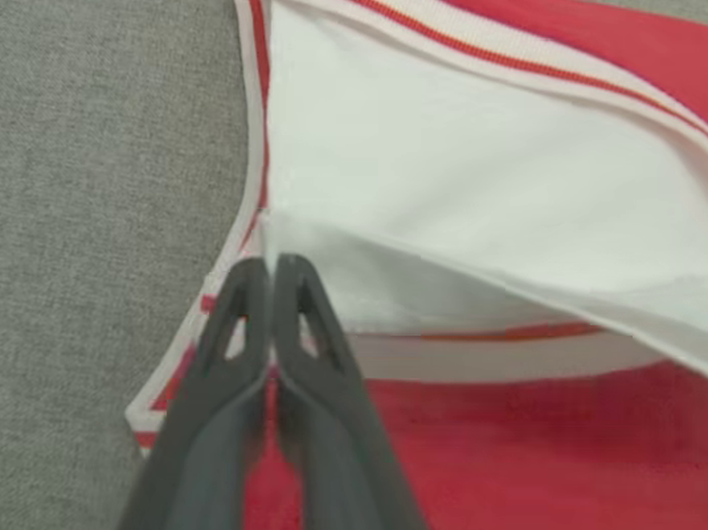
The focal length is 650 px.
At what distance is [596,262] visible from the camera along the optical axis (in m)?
0.156

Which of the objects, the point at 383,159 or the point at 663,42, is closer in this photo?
the point at 383,159

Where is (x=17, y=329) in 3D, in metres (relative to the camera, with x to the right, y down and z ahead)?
(-0.079, 0.016, 0.144)

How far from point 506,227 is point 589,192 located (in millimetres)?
23

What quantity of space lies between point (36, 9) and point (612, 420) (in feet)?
0.640

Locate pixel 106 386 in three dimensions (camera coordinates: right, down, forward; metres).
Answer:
(-0.058, 0.029, 0.145)

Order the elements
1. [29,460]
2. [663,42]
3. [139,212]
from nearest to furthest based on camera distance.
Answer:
1. [29,460]
2. [139,212]
3. [663,42]

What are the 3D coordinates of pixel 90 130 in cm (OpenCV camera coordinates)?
(-7.2, -3.7, 16.7)

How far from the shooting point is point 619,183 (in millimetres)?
163

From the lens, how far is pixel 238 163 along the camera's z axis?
0.175m

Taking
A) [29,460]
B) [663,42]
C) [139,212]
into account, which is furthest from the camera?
[663,42]

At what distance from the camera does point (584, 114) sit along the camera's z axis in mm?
167

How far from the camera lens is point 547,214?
15.7cm

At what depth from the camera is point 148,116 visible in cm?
17.4

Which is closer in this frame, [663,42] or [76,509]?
[76,509]

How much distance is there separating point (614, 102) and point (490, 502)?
100 millimetres

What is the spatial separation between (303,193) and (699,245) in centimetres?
9.4

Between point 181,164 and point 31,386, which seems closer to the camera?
point 31,386

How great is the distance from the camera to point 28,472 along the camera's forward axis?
5.40 inches

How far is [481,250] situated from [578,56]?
6.4 cm

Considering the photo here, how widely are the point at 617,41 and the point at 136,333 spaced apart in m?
0.151

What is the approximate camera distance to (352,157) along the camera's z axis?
0.501ft

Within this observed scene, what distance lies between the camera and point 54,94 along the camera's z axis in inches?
6.65
